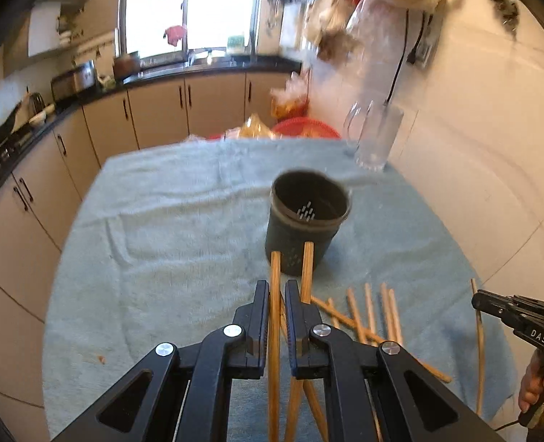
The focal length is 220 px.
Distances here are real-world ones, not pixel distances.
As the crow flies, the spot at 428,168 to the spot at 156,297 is 26.1 inches.
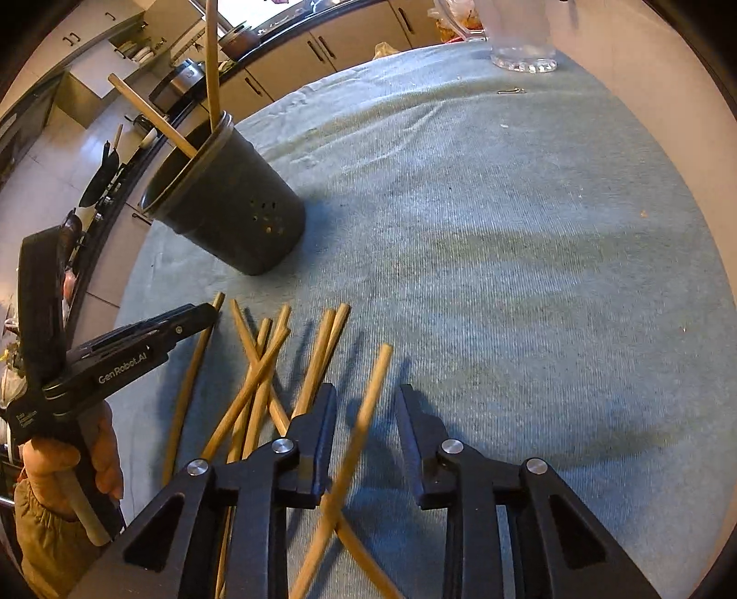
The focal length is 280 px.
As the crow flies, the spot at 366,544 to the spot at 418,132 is 10.6 inches.
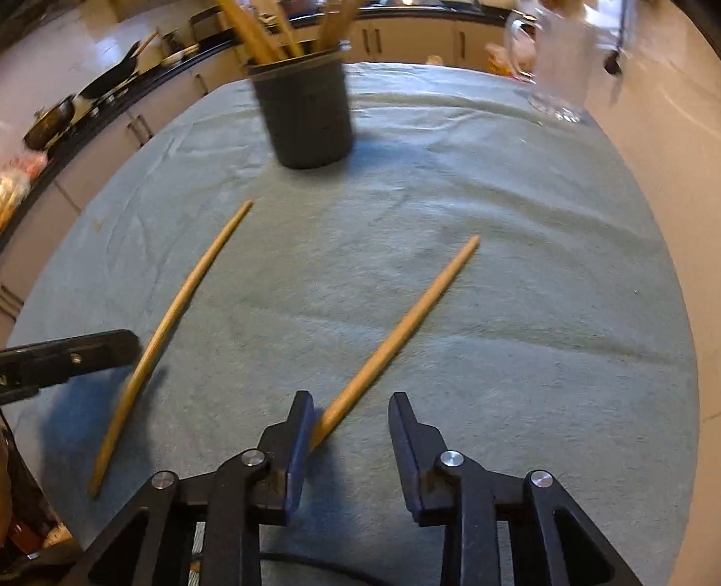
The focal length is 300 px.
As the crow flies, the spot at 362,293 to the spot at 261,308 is 2.2 inches.
